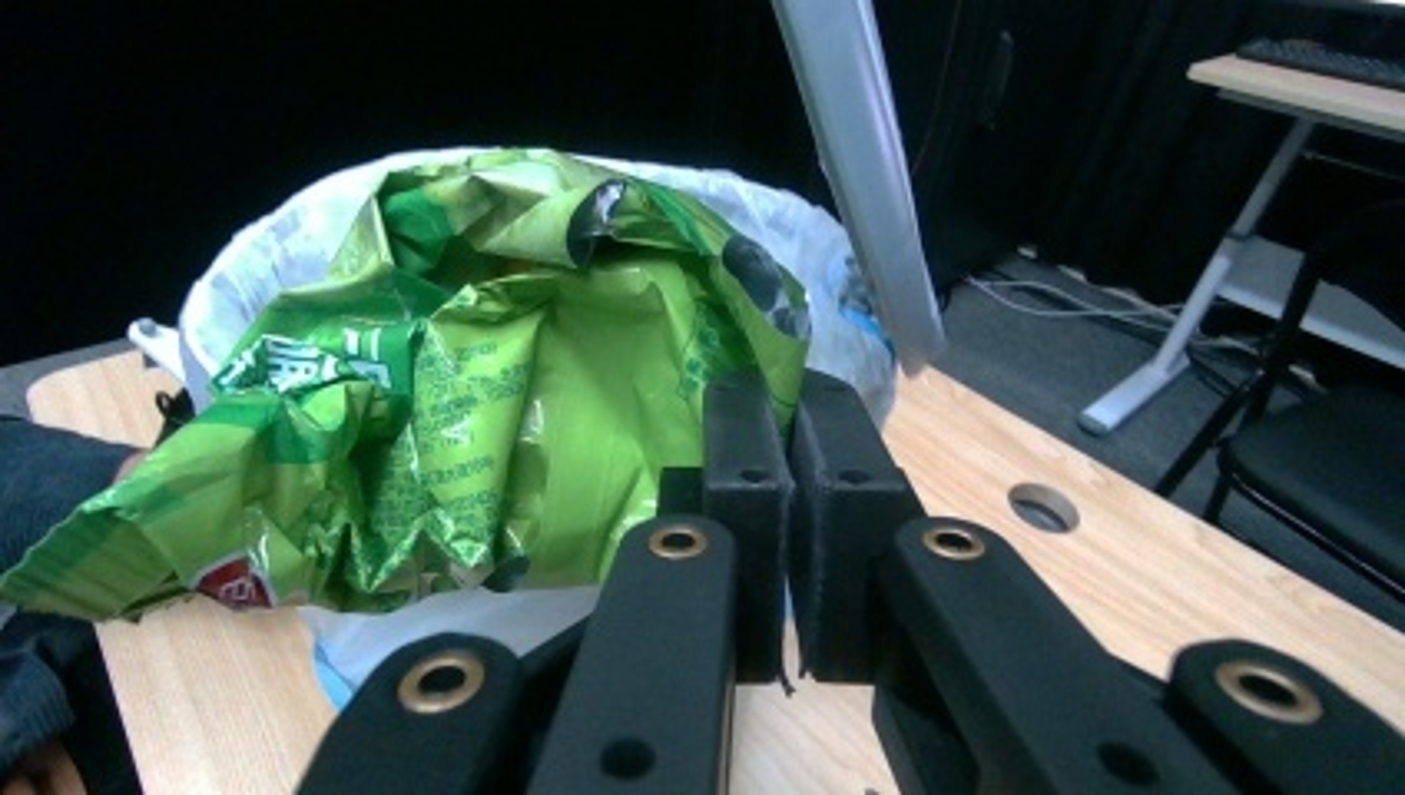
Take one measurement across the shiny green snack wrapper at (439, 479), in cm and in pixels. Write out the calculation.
True span ≈ 5.7 cm
Edge pixels: (267, 312), (548, 584)
Apparent span = √((548 - 267)² + (584 - 312)²) = 391 px
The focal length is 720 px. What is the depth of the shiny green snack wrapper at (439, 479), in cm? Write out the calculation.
Depth = focal length · true span / apparent span = 720 · 5.7 / 391 = 10.5 cm
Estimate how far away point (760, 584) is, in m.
0.080
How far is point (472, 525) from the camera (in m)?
0.095
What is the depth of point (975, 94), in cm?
167.2
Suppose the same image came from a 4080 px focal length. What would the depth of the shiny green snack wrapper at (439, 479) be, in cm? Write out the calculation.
Depth = focal length · true span / apparent span = 4080 · 5.7 / 391 = 59.5 cm
